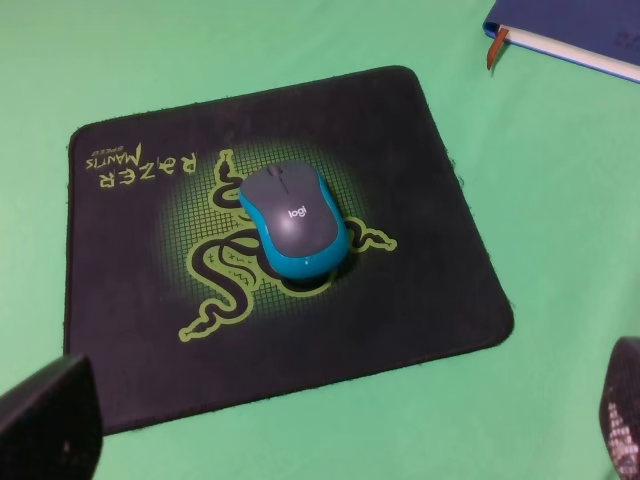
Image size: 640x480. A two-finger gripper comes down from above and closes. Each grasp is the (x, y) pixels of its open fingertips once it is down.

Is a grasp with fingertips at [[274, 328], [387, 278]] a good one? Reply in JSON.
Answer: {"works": false, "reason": "misses"}

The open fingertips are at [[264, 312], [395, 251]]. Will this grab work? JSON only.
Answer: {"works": false, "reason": "slips"}

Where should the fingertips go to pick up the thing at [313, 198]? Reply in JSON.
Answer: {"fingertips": [[242, 246], [350, 206]]}

